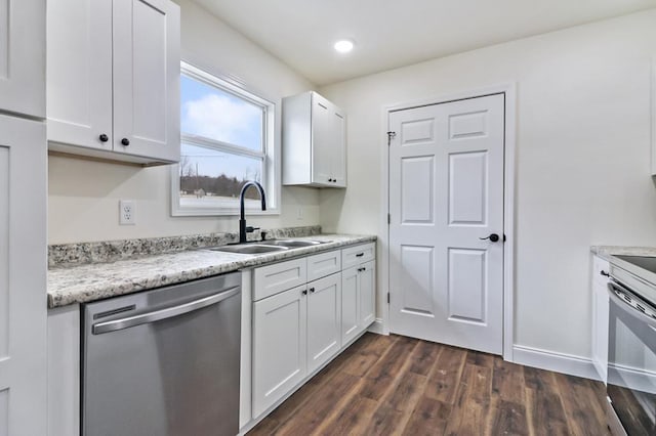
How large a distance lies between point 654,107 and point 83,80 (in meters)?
3.16

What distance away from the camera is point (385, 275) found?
9.84 ft

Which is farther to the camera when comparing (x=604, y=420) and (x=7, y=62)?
(x=604, y=420)

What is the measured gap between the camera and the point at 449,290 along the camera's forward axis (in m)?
2.71

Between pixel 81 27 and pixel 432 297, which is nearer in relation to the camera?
pixel 81 27

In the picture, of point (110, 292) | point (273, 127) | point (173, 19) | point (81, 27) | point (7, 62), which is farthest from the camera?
point (273, 127)

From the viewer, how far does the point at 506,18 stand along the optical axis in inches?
86.3

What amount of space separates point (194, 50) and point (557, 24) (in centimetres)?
251

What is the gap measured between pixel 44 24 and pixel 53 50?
44 cm

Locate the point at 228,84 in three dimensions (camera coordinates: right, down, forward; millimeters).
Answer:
(-727, -973, 2293)

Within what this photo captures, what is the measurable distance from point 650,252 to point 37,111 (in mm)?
2930

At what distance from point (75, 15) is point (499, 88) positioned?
2675 millimetres

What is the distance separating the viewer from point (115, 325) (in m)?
1.04

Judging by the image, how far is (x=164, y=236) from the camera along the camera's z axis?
1833 millimetres

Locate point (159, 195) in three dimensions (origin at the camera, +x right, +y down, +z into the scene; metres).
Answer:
(-0.98, -0.13, 1.83)

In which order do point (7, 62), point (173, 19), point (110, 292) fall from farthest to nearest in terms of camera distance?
point (173, 19) > point (110, 292) > point (7, 62)

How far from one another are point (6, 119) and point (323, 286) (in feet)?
5.68

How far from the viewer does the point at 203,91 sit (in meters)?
2.17

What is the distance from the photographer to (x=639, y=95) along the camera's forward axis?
83.0 inches

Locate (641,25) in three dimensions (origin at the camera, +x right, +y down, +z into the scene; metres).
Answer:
(2.09, -1.29, 2.10)

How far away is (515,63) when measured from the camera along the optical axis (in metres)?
2.46

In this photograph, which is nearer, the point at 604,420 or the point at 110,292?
the point at 110,292

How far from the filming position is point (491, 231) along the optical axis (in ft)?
8.34
